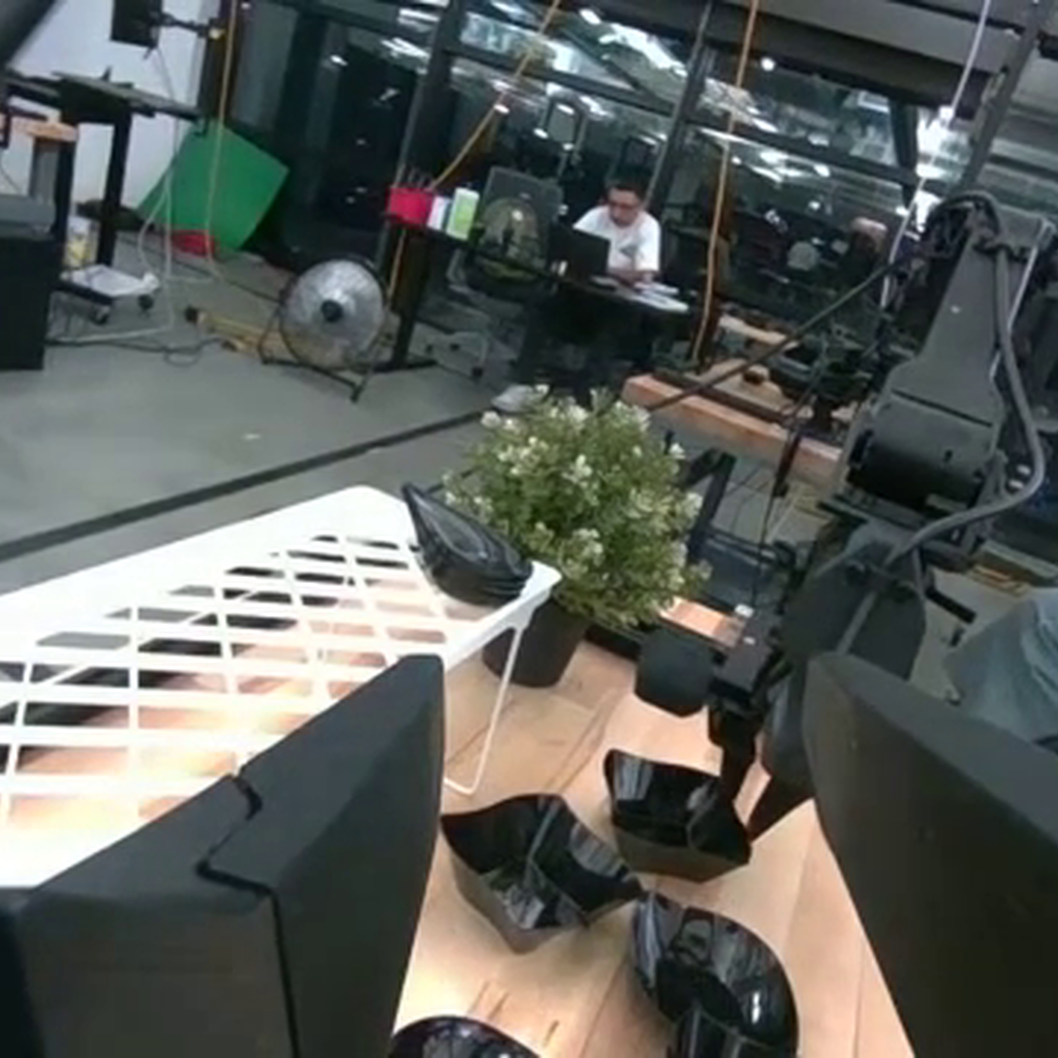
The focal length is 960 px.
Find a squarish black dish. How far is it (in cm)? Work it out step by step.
Location: (548, 880)
Edge pixels: (462, 894), (594, 837)
Size in pixels = sqrt((594 - 462)^2 + (894 - 837)^2) = 144 px
True size: about 7.8 cm
Distance = focal length * true size / size in pixels = 960 * 7.8 / 144 = 52.0 cm
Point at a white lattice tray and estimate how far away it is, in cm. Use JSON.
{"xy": [201, 642], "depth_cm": 38.5}
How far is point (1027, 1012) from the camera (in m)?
0.07
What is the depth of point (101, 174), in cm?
414.1
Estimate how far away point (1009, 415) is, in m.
0.47
